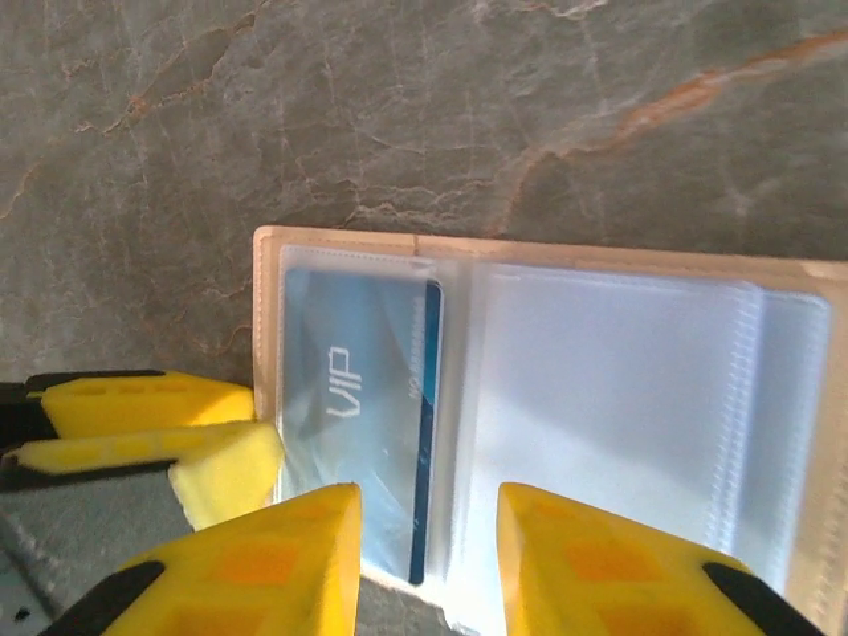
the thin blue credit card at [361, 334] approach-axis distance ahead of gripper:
2.3 inches
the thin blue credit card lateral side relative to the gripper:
left
